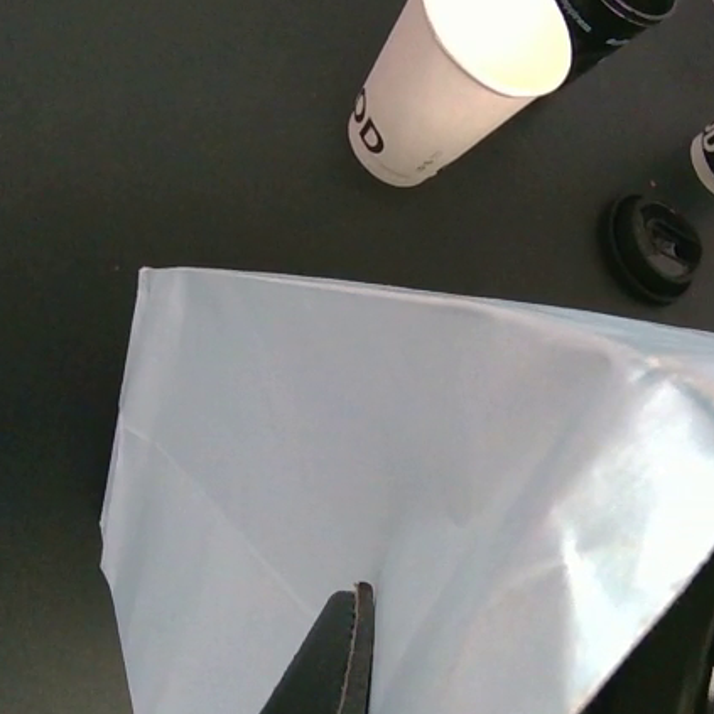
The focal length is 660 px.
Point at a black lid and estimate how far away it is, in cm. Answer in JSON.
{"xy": [655, 248], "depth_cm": 47.7}
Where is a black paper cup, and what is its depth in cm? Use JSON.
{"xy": [606, 19], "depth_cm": 40.3}
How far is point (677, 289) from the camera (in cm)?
48.3
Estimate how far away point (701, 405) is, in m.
0.065
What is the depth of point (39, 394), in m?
0.286
